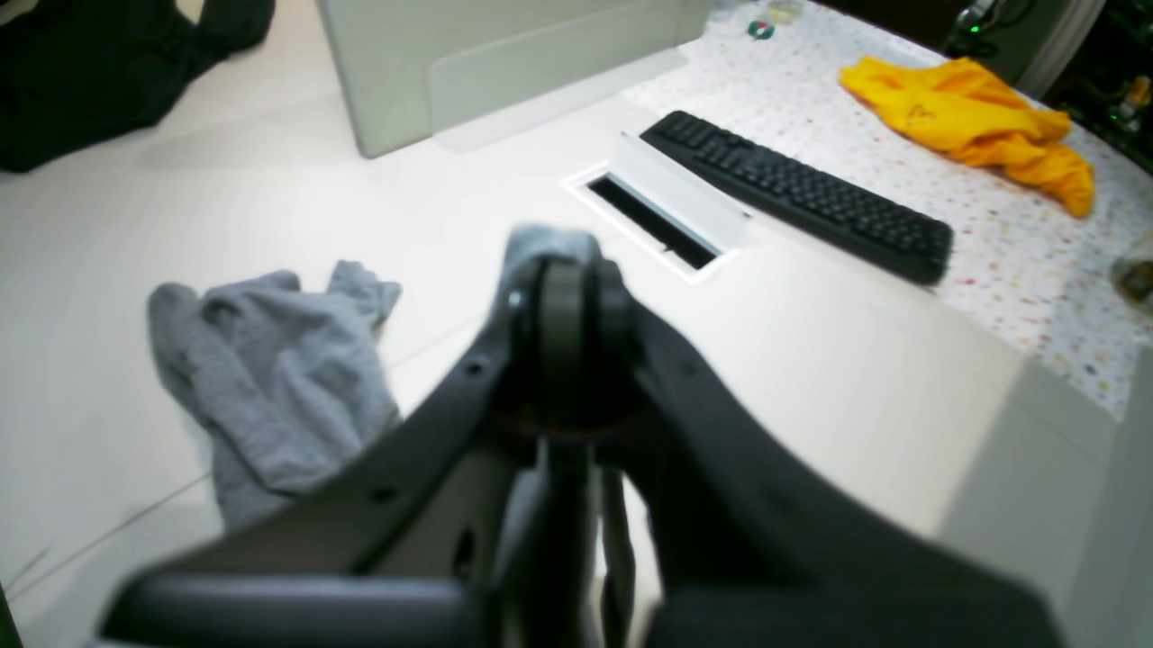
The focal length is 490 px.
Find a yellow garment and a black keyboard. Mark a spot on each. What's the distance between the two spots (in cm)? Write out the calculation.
Yellow garment: at (974, 113), depth ≈ 75.5 cm
Black keyboard: at (797, 194), depth ≈ 64.9 cm
Difference in the image plane ≈ 35.9 cm
Depth difference = 75.5 − 64.9 = 10.6 cm
Total distance = √(difference in the image plane² + depth difference²) = √(35.9² + 10.6²) = 37.4 cm
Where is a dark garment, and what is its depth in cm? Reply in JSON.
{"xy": [100, 62], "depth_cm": 66.9}
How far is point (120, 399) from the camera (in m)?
0.412
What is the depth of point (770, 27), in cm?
100.4
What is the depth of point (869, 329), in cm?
54.7
